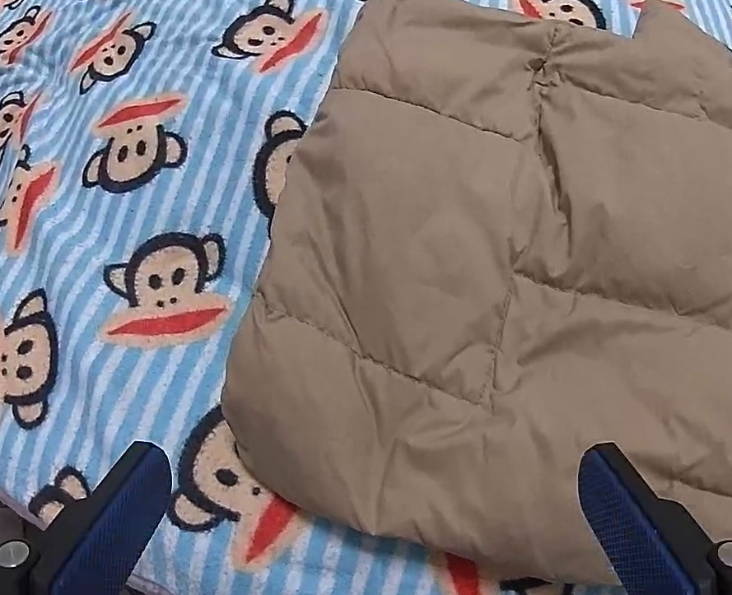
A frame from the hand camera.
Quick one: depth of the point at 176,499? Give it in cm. 21.6 cm
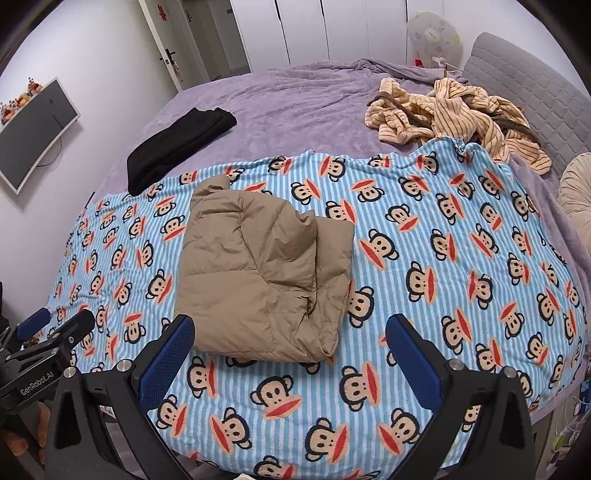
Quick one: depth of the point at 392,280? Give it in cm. 40.9 cm
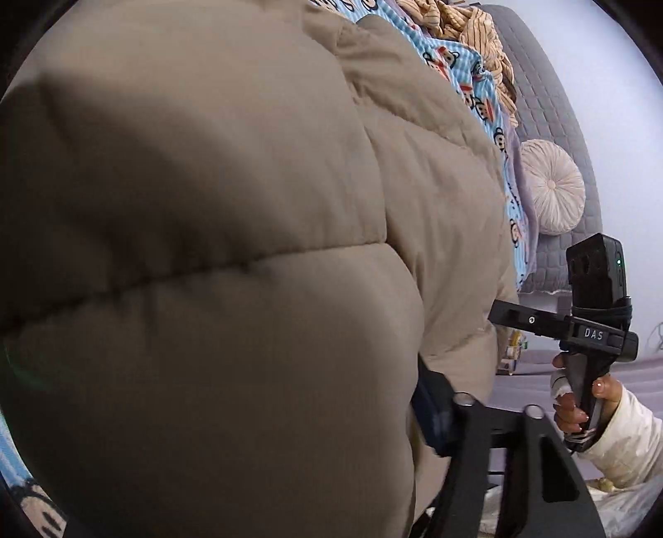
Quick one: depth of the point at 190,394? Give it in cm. 3.9 cm
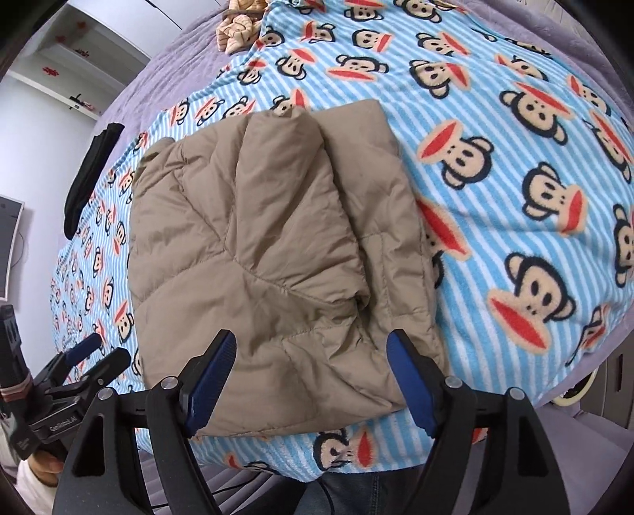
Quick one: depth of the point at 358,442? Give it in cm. 18.7 cm
